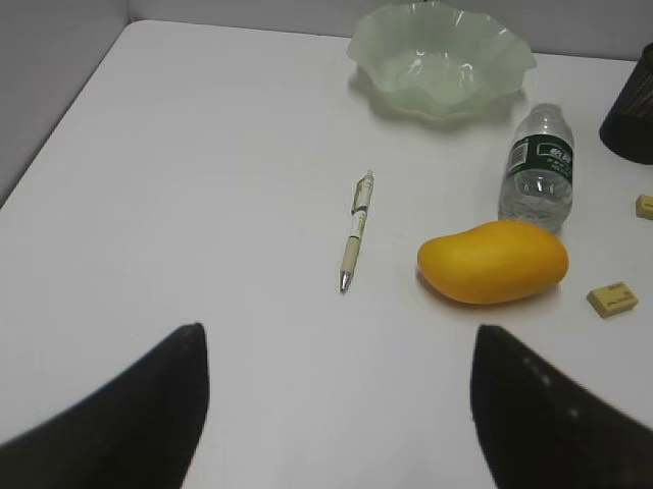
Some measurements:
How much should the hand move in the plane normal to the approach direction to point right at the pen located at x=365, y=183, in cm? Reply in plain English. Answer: You'd move 3.3 centimeters right and 6.2 centimeters down.
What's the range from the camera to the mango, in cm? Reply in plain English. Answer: Looks like 38.3 centimeters.
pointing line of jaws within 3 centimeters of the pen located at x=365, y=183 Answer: No
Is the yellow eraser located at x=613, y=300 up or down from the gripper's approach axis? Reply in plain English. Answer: Go down.
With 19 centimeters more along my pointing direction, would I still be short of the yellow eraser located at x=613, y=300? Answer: Yes
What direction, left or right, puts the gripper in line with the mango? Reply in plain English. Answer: Right, judging by the image.
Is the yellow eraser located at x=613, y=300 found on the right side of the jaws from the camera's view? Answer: Yes
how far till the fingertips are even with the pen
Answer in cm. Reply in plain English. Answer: Around 37.4 centimeters forward.
